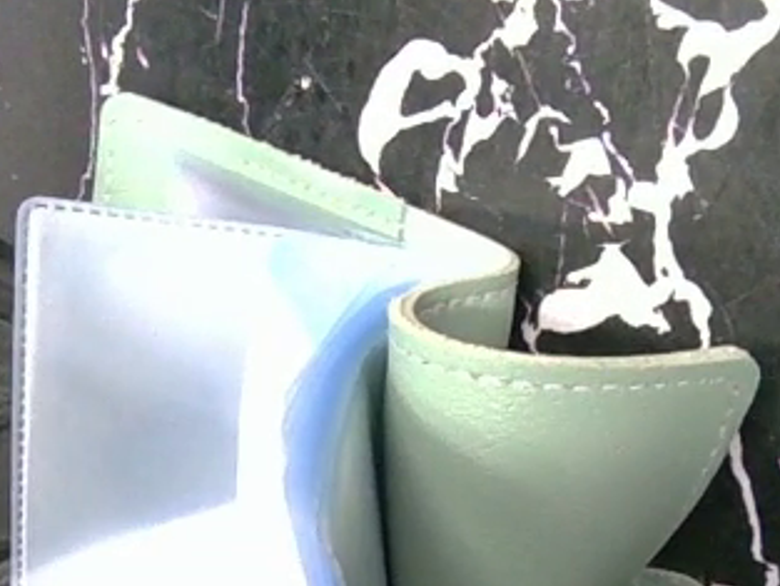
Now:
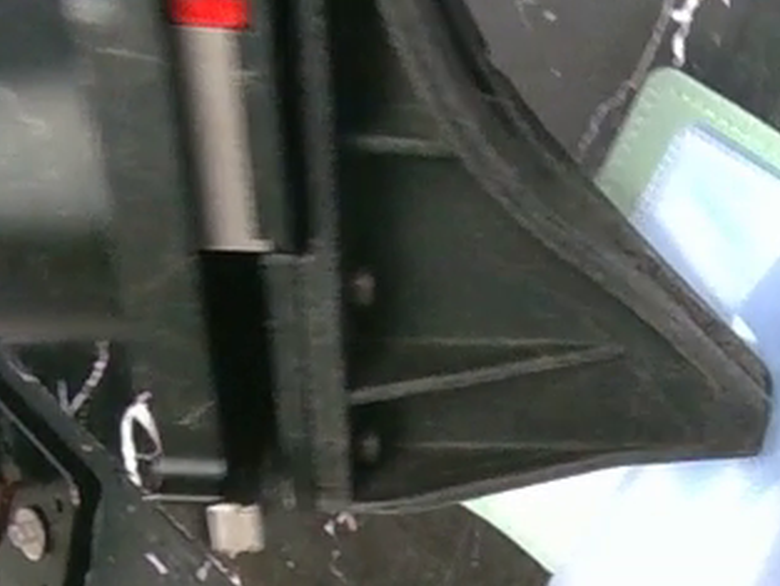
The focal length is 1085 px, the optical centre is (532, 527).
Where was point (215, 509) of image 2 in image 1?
moved
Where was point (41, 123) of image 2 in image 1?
out of view
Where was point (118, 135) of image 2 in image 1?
out of view
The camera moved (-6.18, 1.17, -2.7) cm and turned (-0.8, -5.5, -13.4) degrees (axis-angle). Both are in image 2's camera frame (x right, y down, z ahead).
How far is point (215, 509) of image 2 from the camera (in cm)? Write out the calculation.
Match in image 1: it moved, so can't triangulate
Estimated depth ~ 16.2 cm
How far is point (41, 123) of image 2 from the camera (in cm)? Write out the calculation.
Match in image 1: out of view, so can't triangulate
Estimated depth ~ 14.1 cm
